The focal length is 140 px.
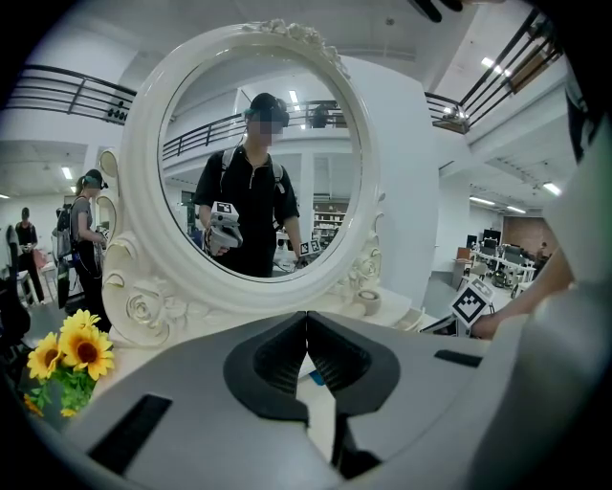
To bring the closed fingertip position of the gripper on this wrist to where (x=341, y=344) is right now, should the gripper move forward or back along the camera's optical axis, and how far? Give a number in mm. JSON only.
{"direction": "back", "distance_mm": 42}

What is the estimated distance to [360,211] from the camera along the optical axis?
1.206 feet

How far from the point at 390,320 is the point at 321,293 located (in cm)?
19.1

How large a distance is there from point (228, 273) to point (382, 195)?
1.414 feet

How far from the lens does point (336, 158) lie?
104.75 inches

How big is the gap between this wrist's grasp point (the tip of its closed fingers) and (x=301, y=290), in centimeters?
18.0

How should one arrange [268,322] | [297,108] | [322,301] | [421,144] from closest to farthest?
[268,322] → [322,301] → [421,144] → [297,108]

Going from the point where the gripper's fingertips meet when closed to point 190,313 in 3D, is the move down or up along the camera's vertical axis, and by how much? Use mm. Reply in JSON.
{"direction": "down", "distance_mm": 61}

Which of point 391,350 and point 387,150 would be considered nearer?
point 391,350

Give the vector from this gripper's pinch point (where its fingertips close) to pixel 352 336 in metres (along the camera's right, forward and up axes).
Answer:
(0.017, -0.042, 0.003)

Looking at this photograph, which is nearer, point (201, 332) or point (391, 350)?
point (391, 350)

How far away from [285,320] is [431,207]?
2.838ft

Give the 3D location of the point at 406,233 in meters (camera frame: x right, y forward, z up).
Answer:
(0.506, 0.631, 0.050)

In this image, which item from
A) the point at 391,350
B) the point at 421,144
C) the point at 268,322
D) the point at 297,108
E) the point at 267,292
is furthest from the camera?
the point at 297,108

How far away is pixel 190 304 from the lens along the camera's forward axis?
0.182 meters

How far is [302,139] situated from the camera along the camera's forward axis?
2492mm

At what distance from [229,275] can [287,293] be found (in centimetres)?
11.3

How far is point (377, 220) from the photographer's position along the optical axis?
395 millimetres

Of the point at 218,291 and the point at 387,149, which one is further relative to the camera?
the point at 387,149

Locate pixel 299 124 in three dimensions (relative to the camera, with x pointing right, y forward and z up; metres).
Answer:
(-0.115, 2.544, 2.499)

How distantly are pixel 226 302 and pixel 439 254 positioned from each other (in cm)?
434.5

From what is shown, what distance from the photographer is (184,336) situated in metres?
0.181

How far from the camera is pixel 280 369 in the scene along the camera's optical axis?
2.77 inches

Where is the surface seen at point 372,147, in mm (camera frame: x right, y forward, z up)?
(184, 332, 261)

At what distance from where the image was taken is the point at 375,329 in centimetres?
7.3

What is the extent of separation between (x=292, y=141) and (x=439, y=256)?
4343 mm

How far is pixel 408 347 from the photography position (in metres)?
0.051
